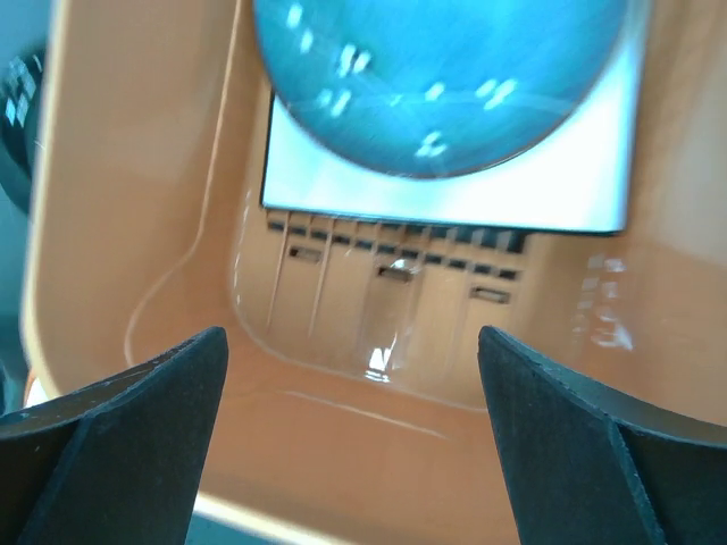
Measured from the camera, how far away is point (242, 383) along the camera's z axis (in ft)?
0.883

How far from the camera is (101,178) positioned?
0.660 feet

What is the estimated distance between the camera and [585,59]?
0.235m

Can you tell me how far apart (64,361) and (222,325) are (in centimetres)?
11.6

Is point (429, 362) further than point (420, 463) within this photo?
Yes

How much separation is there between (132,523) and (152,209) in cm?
18.3

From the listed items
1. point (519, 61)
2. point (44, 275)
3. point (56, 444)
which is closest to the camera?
point (56, 444)

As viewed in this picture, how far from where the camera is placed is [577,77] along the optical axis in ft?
0.773

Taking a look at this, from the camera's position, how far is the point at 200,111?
253 mm

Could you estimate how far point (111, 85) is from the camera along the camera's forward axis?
19.7 centimetres

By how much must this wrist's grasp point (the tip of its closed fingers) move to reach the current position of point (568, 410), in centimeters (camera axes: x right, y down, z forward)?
(4.4, 0.6, -6.3)

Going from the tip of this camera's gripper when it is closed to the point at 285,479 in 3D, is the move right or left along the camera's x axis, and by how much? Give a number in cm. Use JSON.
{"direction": "left", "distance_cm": 3.0}

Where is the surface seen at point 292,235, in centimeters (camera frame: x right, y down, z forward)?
(-4.9, -2.8, 30.9)

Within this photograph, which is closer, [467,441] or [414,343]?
[467,441]

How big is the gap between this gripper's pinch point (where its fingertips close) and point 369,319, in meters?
0.156

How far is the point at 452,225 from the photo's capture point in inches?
10.41

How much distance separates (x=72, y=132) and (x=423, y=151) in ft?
0.567

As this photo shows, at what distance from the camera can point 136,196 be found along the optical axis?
0.223 meters

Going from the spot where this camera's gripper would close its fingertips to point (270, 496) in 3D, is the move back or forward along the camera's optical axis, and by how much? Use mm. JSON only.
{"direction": "forward", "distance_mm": 31}

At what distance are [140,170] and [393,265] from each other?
0.520 ft

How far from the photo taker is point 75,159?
7.39 inches

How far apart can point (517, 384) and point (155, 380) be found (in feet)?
0.284

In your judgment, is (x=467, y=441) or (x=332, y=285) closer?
(x=467, y=441)

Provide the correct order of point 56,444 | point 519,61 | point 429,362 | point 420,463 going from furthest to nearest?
point 429,362
point 519,61
point 420,463
point 56,444

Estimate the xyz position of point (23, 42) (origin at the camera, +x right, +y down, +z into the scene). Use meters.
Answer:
(-0.283, -0.195, 0.367)

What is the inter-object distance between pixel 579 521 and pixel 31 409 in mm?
104

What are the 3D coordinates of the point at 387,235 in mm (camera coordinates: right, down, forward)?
(16, -27, 295)
